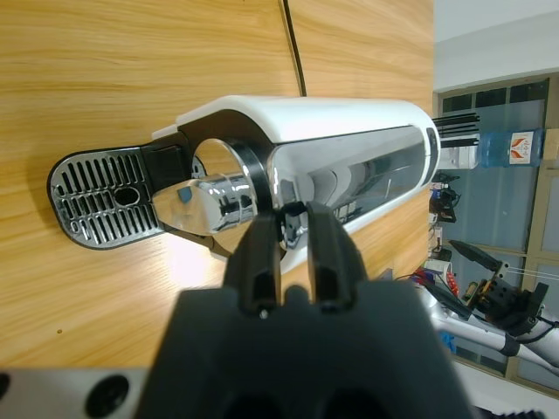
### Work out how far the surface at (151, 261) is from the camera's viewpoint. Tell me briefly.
Close to 28.3 centimetres.

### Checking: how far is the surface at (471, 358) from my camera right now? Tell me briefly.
Roughly 237.3 centimetres from the viewpoint.

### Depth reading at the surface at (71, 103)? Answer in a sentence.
Its depth is about 21.7 centimetres.

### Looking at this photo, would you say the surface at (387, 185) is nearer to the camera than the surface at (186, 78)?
yes

